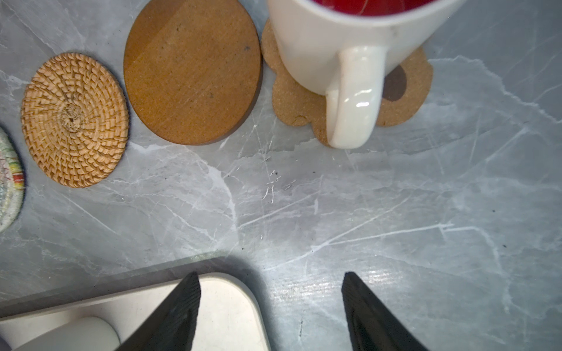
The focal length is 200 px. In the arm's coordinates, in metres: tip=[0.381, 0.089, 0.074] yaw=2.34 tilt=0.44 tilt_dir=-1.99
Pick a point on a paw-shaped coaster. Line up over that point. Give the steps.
Paw-shaped coaster: at (299, 106)
Spot straight below the gripper: (285, 233)
Error right in the image ≈ 0.011 m
Error up in the image ≈ 0.090 m
Image right, in the arm's axes = (cos(yaw), sin(yaw)) = (cos(2.34), sin(2.34)) = (-0.696, 0.718)
Image up, in the arm's axes = (-sin(yaw), cos(yaw)) = (-0.718, -0.696)
Move = error right · image right + error up · image up = 0.011 · (-0.696, 0.718) + 0.090 · (-0.718, -0.696) = (-0.072, -0.055) m
Target = tip + move = (0.381, 0.089) + (-0.072, -0.055) = (0.309, 0.034) m
Length of the move = √((-0.072)² + (-0.055)²) = 0.091 m
Lined up to begin with (within 0.02 m)? 0.091 ≥ 0.02, so no
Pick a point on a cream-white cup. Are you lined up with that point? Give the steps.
Cream-white cup: at (340, 51)
Spot straight below the gripper: (285, 233)
Error right in the image ≈ 0.028 m
Error up in the image ≈ 0.092 m
Image right, in the arm's axes = (cos(yaw), sin(yaw)) = (cos(2.34), sin(2.34)) = (-0.696, 0.718)
Image up, in the arm's axes = (-sin(yaw), cos(yaw)) = (-0.718, -0.696)
Move = error right · image right + error up · image up = 0.028 · (-0.696, 0.718) + 0.092 · (-0.718, -0.696) = (-0.086, -0.044) m
Target = tip + move = (0.381, 0.089) + (-0.086, -0.044) = (0.295, 0.045) m
Length of the move = √((-0.086)² + (-0.044)²) = 0.097 m
Lined up (within 0.02 m)? 0.097 ≥ 0.02, so no
